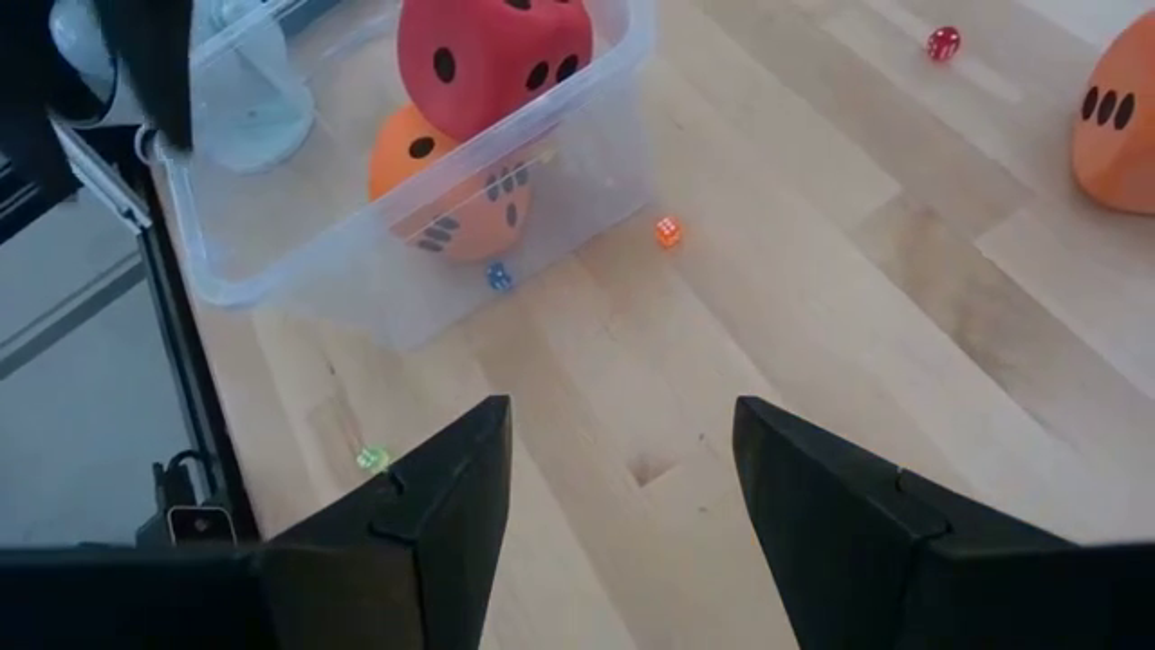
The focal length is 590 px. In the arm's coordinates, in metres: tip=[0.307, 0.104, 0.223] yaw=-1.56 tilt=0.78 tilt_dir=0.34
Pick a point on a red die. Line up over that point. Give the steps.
Red die: pixel (491, 53)
Going straight down, the gripper lands at: (726, 504)
Gap right in the picture ≈ -0.085 m
Gap up in the picture ≈ 0.205 m
Picture right, in the arm's axes = (cos(yaw), sin(yaw)) = (cos(-1.56), sin(-1.56)) = (0.011, -1.000)
Picture up, in the arm's axes = (-sin(yaw), cos(yaw)) = (1.000, 0.011)
Move = gap right · picture right + gap up · picture up = -0.085 · (0.011, -1.000) + 0.205 · (1.000, 0.011) = (0.204, 0.087) m
Target = tip + move = (0.307, 0.104) + (0.204, 0.087) = (0.511, 0.191) m
Length of the move = √(0.204² + 0.087²) = 0.222 m
Lined up before moving (within 0.02 m)? 0.222 ≥ 0.02, so no
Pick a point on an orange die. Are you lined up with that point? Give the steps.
Orange die: pixel (468, 221)
Going straight down, the gripper lands at: (726, 504)
Gap right in the picture ≈ -0.110 m
Gap up in the picture ≈ 0.134 m
Picture right, in the arm's axes = (cos(yaw), sin(yaw)) = (cos(-1.56), sin(-1.56)) = (0.011, -1.000)
Picture up, in the arm's axes = (-sin(yaw), cos(yaw)) = (1.000, 0.011)
Move = gap right · picture right + gap up · picture up = -0.110 · (0.011, -1.000) + 0.134 · (1.000, 0.011) = (0.133, 0.111) m
Target = tip + move = (0.307, 0.104) + (0.133, 0.111) = (0.440, 0.215) m
Length of the move = √(0.133² + 0.111²) = 0.173 m
Lined up (within 0.02 m)? 0.173 ≥ 0.02, so no
